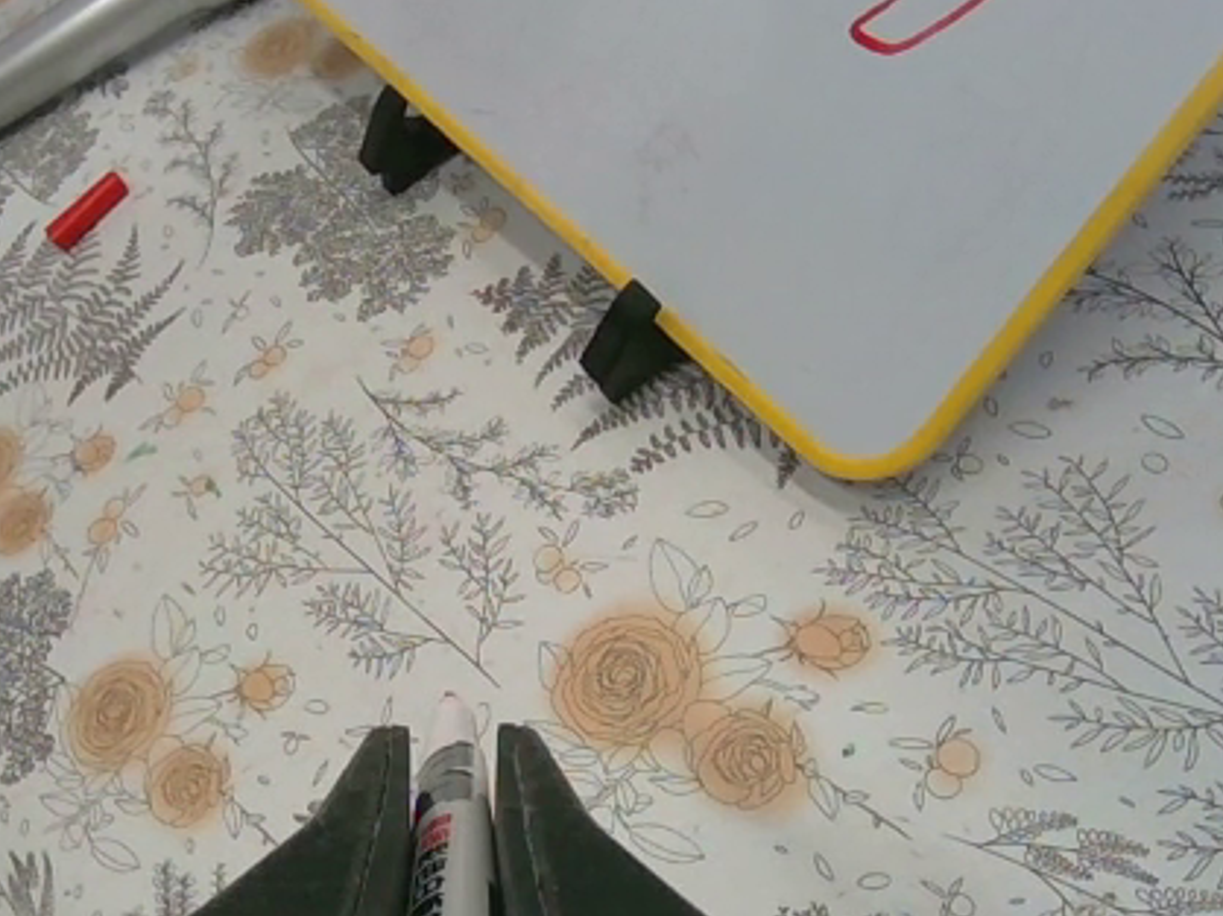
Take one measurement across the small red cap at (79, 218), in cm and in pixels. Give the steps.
Actual size ≈ 4.0 cm
Endpoints: (54, 244), (118, 180)
Size in the image = √((118 - 54)² + (244 - 180)²) = 91 px
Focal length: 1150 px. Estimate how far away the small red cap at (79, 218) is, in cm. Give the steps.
Depth = focal length · actual size / size in the image = 1150 · 4.0 / 91 = 50.5 cm
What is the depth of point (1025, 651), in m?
0.290
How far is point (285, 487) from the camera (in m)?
0.403
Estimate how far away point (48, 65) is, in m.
0.550
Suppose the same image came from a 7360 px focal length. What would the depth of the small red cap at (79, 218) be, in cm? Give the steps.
Depth = focal length · actual size / size in the image = 7360 · 4.0 / 91 = 323.5 cm
